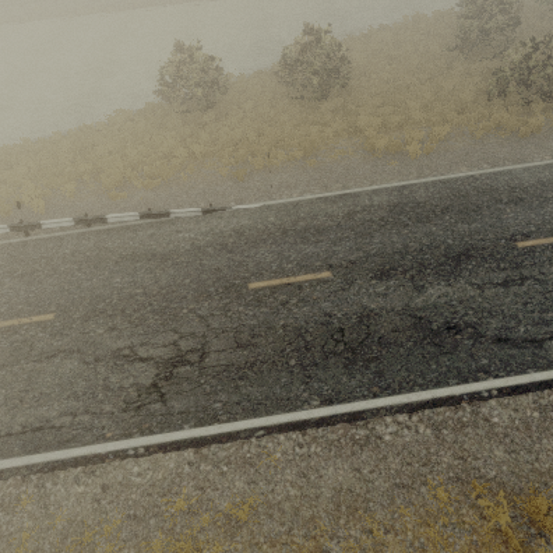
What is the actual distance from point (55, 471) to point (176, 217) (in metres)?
7.74

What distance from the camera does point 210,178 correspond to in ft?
52.9

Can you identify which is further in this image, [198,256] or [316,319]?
[198,256]

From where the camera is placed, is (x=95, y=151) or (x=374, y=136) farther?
(x=95, y=151)

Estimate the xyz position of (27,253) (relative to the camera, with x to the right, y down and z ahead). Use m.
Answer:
(-7.76, -0.77, 13.68)

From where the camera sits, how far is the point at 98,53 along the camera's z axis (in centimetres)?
2782

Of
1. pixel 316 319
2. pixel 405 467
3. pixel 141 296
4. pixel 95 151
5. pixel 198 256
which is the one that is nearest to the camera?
pixel 405 467

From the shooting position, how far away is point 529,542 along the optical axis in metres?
8.18

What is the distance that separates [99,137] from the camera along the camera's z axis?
60.7 ft

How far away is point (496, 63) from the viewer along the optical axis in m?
20.3

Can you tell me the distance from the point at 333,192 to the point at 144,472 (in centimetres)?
977

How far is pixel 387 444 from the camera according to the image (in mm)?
9369

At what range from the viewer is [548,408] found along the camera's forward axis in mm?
9632

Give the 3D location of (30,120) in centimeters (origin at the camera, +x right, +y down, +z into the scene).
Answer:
(-1254, -796, 2156)

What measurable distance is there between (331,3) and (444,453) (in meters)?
32.1

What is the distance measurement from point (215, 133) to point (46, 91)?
1280 cm

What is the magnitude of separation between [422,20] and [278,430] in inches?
998

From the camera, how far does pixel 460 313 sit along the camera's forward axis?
11029 millimetres

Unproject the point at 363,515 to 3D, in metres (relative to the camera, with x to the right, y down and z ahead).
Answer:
(1.54, 4.20, 8.59)

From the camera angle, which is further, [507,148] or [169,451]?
[507,148]

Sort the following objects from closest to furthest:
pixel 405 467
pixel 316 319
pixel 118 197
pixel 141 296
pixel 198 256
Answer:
1. pixel 405 467
2. pixel 316 319
3. pixel 141 296
4. pixel 198 256
5. pixel 118 197

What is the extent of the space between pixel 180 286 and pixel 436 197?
27.4ft

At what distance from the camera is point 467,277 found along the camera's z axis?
11.7 metres
